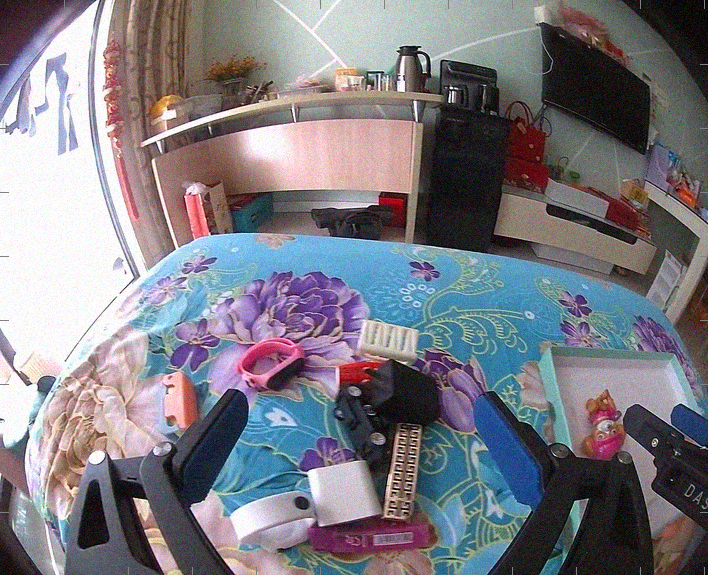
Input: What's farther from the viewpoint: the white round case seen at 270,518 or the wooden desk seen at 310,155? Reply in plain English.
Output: The wooden desk sits farther back.
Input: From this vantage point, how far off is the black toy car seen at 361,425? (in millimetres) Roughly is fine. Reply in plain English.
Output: That's 190 millimetres.
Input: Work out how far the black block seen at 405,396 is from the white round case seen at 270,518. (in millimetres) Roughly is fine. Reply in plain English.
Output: Roughly 124 millimetres.
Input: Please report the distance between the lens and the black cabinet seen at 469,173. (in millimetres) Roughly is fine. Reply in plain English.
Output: I'd estimate 1028 millimetres.
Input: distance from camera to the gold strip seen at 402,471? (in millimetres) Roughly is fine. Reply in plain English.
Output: The depth is 171 millimetres.
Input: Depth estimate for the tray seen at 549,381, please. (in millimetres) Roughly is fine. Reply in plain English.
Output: Depth: 214 millimetres.
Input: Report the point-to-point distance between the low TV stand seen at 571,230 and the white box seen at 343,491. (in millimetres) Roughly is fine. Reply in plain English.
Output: Close to 1563 millimetres.
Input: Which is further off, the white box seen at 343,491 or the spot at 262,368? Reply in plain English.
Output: Looks like the spot at 262,368.
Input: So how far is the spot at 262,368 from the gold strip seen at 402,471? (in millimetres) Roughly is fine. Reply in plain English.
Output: approx 165 millimetres
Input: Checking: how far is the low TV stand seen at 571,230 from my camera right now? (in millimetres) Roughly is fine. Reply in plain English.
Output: It's about 1072 millimetres away.
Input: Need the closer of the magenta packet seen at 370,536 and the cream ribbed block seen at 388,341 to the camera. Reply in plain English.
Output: The magenta packet is closer to the camera.
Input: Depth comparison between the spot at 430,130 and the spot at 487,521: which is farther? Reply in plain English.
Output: That's the spot at 430,130.
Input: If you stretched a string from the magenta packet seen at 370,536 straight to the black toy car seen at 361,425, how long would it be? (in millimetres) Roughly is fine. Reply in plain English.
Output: Just about 86 millimetres.
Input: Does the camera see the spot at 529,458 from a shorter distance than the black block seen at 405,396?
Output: Yes.
